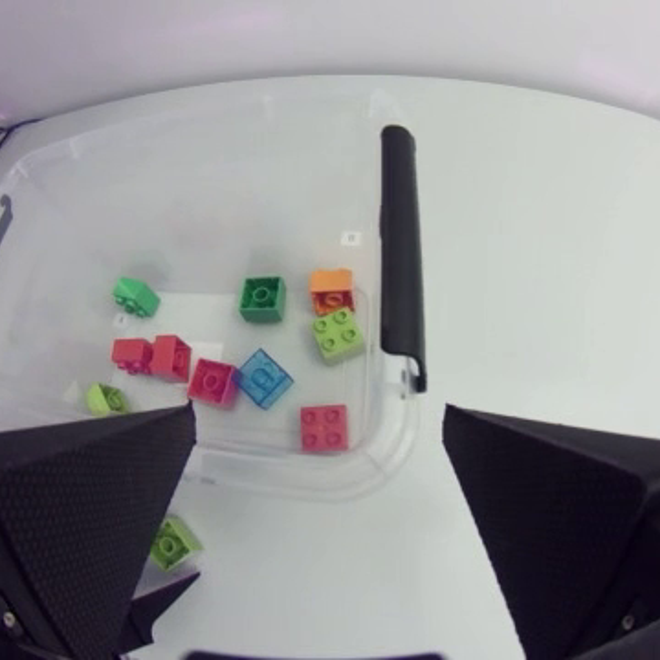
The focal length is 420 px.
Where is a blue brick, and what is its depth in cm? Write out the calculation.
Location: (261, 376)
Endpoints: (245, 362), (279, 396)
Apparent size = √((279 - 245)² + (396 - 362)²) = 48 px
Actual size ≈ 3.5 cm
Distance = focal length × actual size / apparent size = 420 × 3.5 / 48 = 30.6 cm
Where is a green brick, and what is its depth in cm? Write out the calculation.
Location: (334, 329)
Endpoints: (329, 313), (346, 356)
Apparent size = √((346 - 329)² + (356 - 313)²) = 46 px
Actual size ≈ 3.4 cm
Distance = focal length × actual size / apparent size = 420 × 3.4 / 46 = 31.0 cm
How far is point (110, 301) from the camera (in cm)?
35.9
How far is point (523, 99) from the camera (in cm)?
42.1
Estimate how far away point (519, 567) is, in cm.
6.4
